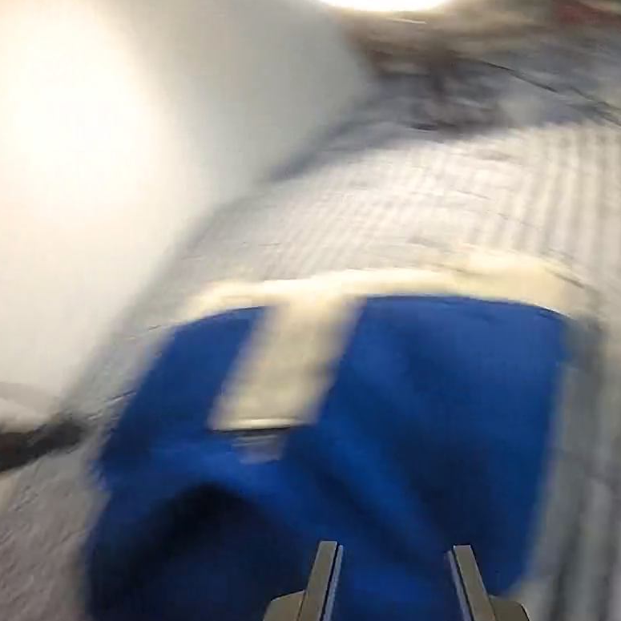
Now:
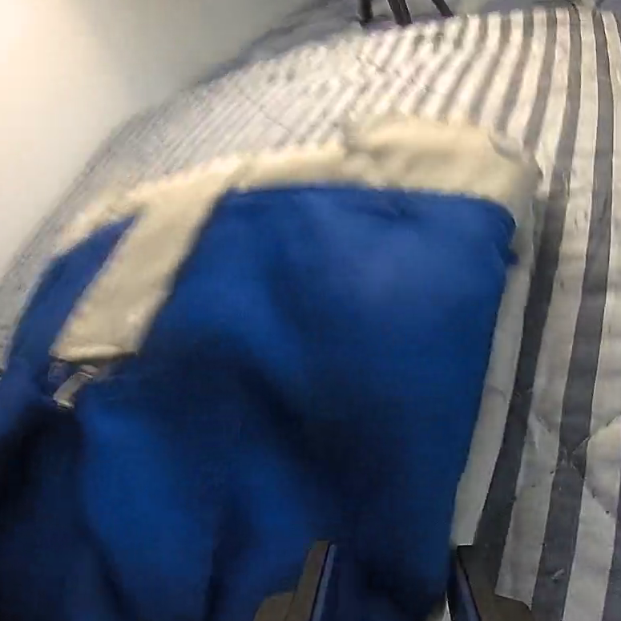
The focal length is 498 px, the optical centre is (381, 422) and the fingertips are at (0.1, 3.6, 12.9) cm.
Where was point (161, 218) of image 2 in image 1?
[292, 314]
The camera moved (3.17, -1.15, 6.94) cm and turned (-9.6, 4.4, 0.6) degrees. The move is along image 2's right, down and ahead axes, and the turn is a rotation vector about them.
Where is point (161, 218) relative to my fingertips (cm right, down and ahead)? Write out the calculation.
Match in image 1: (292, 314)
Lens distortion: too large to triangulate
Depth ~ 19.9 cm
Right of the camera ~ -10.1 cm
Down from the camera ~ -9.4 cm
From the fingertips = (right, down, depth) - fingertips = (-10.1, -9.4, 19.9) - (0.1, 3.6, 12.9) = (-10.2, -13.0, 7.0) cm
Between the fingers? no
